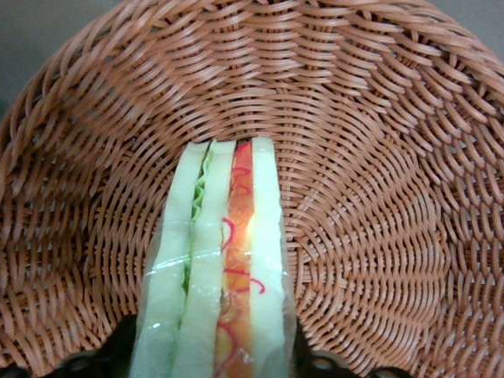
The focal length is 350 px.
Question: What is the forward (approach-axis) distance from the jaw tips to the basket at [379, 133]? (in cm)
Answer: 5.0 cm

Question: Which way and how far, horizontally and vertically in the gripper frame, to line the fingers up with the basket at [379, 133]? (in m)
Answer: right by 0.093 m, up by 0.094 m

